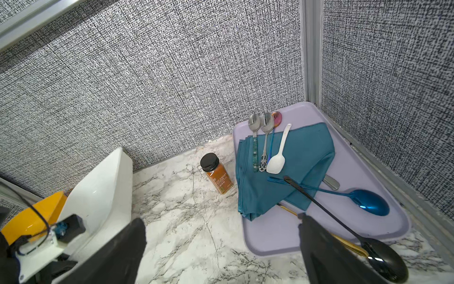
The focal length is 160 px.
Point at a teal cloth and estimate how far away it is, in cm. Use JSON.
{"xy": [308, 153], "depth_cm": 39.3}
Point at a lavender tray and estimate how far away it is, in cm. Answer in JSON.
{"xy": [270, 234], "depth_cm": 31.6}
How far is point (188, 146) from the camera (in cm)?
64.6
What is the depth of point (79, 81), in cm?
48.3
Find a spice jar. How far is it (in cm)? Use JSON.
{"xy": [211, 166], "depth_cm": 36.4}
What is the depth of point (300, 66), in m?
0.516
